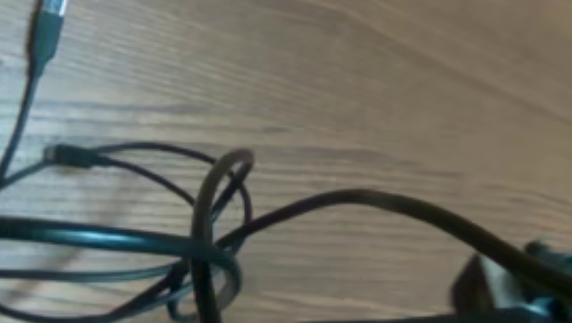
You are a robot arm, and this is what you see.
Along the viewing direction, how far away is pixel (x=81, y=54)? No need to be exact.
Roughly 17in.

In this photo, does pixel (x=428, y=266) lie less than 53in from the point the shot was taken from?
Yes.

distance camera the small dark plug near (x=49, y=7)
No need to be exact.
About 16in.

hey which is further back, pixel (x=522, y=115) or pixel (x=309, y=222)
pixel (x=522, y=115)

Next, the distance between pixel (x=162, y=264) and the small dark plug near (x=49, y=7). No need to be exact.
My estimate is 7in.

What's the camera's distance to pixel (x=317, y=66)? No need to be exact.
Its depth is about 21in.

